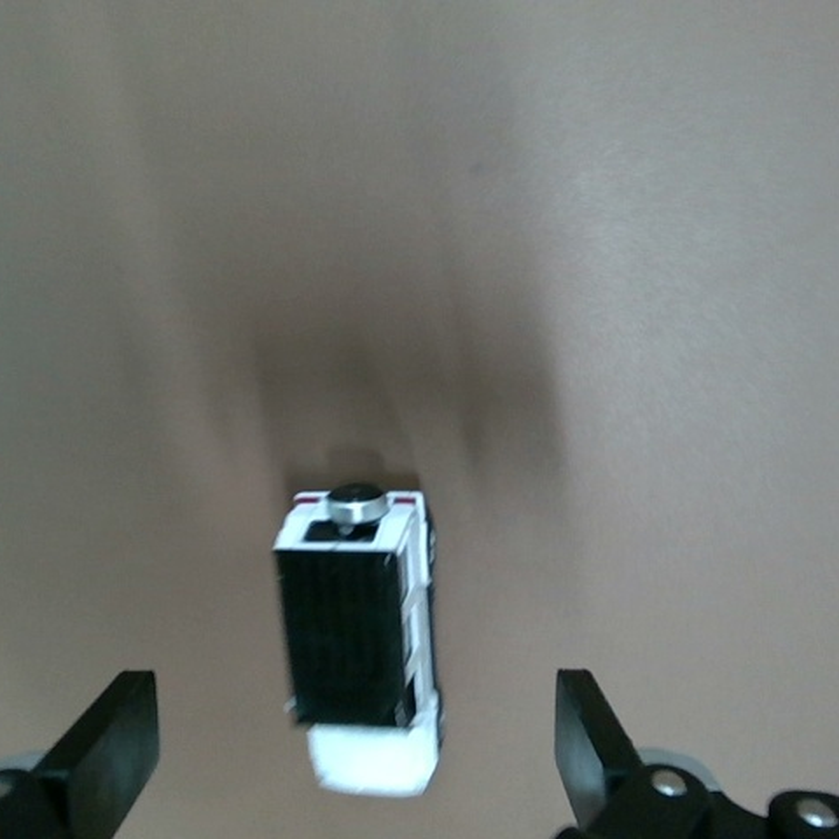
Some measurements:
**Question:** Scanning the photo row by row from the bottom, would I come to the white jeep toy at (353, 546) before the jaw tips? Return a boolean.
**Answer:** False

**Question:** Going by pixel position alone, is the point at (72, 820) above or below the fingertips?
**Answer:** Below

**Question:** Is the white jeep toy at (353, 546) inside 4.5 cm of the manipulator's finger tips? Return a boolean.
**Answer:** False

